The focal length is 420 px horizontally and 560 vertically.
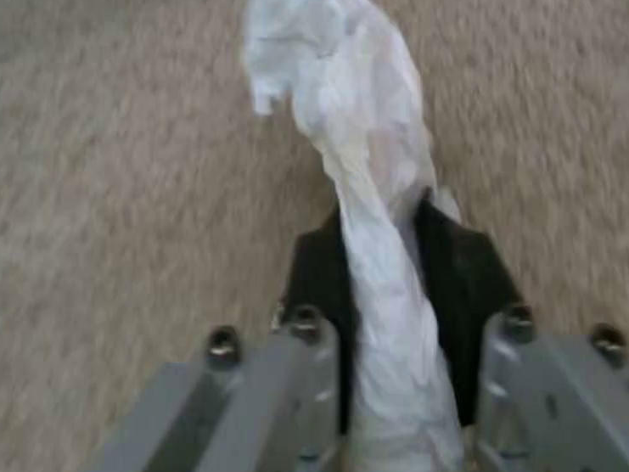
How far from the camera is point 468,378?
8.9 centimetres

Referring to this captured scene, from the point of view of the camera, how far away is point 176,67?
0.169 m

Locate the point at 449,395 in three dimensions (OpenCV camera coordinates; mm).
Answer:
(32, 28, 94)

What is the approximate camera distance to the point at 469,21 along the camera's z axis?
0.152 meters

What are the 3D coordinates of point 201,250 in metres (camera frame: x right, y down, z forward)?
(-0.038, 0.004, 0.144)

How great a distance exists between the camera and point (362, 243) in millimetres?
105

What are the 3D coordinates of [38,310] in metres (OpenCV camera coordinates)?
(-0.090, 0.018, 0.144)

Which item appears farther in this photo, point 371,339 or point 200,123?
point 200,123

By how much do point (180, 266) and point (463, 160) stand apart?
9.9 cm

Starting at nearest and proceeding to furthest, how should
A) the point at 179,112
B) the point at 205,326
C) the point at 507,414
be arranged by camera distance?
the point at 507,414
the point at 205,326
the point at 179,112

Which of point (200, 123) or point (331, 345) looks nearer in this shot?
point (331, 345)

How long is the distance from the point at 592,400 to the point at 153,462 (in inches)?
2.67

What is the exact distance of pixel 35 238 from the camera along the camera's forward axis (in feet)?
0.504

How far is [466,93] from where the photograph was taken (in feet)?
0.473

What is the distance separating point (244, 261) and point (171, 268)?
0.081 ft

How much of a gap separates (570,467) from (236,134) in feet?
0.422

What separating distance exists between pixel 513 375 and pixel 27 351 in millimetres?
145

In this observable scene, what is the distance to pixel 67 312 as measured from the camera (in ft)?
0.466

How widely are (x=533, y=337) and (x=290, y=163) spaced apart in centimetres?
9.4

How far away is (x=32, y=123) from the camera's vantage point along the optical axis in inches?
6.76

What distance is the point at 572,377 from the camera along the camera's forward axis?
6.5cm

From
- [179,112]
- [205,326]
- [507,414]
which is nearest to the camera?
[507,414]

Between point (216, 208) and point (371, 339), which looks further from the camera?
point (216, 208)
